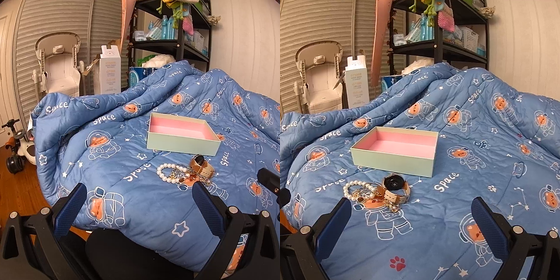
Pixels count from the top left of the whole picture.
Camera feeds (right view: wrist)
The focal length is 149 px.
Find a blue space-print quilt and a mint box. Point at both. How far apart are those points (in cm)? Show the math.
Blue space-print quilt: at (495, 168), depth ≈ 34.2 cm
Mint box: at (395, 161), depth ≈ 32.5 cm
Offset across the image ≈ 25.5 cm
Depth offset = 34.2 - 32.5 = 1.7 cm
Straight-line distance = √(offset across the image² + depth offset²) = √(25.5² + 1.7²) = 25.6 cm
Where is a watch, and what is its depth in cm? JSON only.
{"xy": [395, 184], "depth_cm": 29.3}
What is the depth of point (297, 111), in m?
1.104
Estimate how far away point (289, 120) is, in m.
0.362
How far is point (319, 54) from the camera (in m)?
0.961
